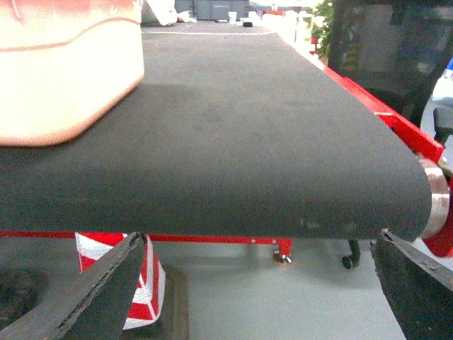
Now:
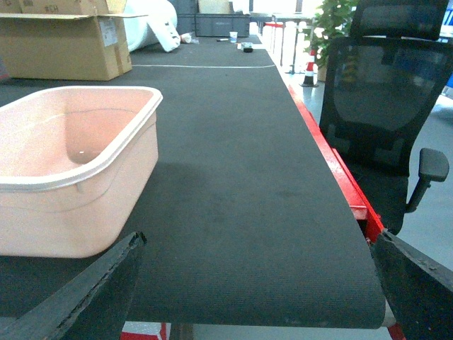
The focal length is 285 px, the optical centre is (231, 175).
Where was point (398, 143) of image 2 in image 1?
[409, 107]
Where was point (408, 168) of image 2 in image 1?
hidden
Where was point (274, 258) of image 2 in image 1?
[284, 149]
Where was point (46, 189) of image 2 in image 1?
out of view
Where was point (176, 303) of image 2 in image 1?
[155, 194]
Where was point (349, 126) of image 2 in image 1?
hidden
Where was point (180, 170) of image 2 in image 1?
[170, 88]
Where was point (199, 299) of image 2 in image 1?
[186, 189]
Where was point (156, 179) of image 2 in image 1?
[141, 94]
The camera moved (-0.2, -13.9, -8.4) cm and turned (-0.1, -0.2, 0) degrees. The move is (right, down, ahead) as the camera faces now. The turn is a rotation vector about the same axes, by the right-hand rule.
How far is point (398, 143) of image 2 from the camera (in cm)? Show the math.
In image 1: (409, 107)
Lens distortion: small
Without the rotation = (409, 107) rotated by (0.1, 0.2, 0) degrees = (410, 106)
Disparity in y = 106 - 143 = -37 px
Pixels from centre = 106 - 175 = -69 px
Depth = (focal length * move down - pixels from centre * move ahead) / disparity = (285 * (-13.9) - (-69) * (-8.4)) / (-37) = (-3961.5 - 579.6) / (-37) = -4541.1 / (-37) = 122.7 cm
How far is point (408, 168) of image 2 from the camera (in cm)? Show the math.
In image 1: hidden, so can't triangulate
Depth: about 124.2 cm
